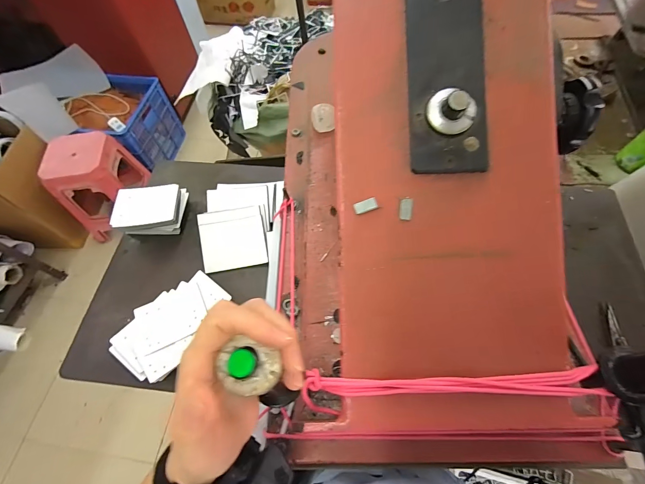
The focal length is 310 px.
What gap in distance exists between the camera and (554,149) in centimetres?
28.1

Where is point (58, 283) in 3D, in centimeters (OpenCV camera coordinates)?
(-131.0, 21.0, 152.4)

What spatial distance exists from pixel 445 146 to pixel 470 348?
18.6 cm

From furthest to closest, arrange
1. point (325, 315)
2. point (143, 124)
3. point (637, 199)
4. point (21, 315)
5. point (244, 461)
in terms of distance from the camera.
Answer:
point (143, 124)
point (21, 315)
point (637, 199)
point (325, 315)
point (244, 461)

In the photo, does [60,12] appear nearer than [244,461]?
No

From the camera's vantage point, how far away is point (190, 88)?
105.6cm

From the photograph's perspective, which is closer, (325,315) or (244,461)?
(244,461)

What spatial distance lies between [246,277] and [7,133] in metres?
1.732

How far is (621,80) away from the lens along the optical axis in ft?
3.358

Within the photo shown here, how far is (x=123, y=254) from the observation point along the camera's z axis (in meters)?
0.533

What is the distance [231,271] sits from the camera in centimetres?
50.8

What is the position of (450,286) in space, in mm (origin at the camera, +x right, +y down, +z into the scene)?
(120, 42, 284)

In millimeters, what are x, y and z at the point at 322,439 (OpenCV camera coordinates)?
(1, 204, 312)

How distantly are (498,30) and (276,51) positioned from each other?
1.022m

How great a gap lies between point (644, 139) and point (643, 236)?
37.9cm

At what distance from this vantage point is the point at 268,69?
3.617 ft

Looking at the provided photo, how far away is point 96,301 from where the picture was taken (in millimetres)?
500

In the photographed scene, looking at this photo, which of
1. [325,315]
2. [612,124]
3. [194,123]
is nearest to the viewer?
[325,315]

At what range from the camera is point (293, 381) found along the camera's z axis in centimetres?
20.2

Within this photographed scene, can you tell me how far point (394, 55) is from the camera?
0.959 ft

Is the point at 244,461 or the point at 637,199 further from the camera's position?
the point at 637,199

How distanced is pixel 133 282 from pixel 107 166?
3.842 feet

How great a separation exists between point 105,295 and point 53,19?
1964mm
